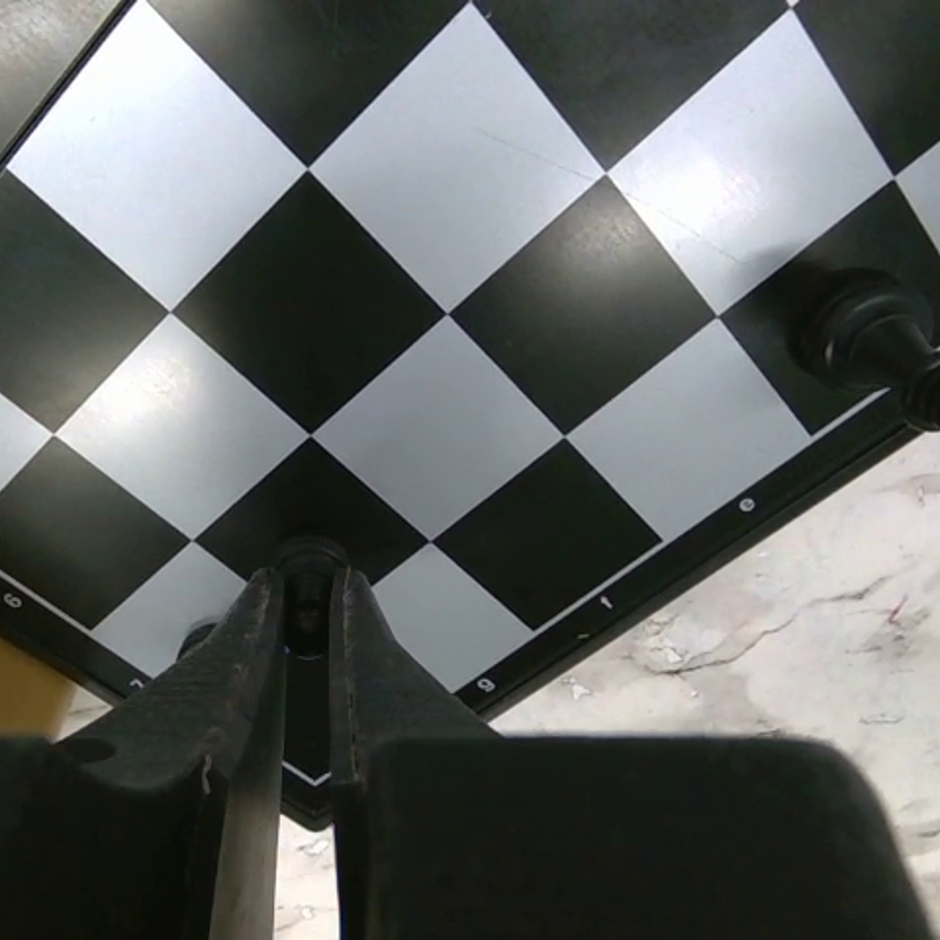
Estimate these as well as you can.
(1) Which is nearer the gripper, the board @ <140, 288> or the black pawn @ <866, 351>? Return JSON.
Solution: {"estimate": "board"}
